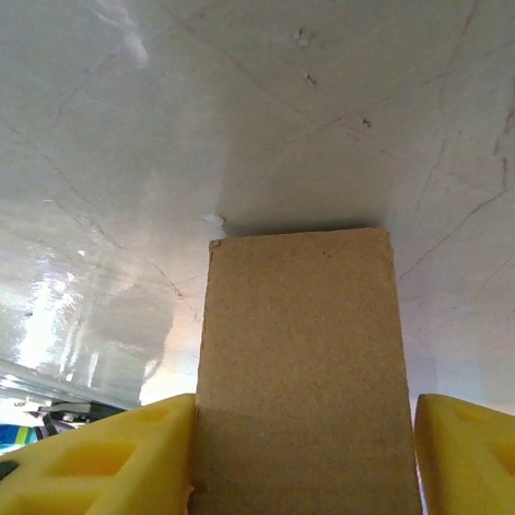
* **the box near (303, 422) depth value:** 7.9 centimeters
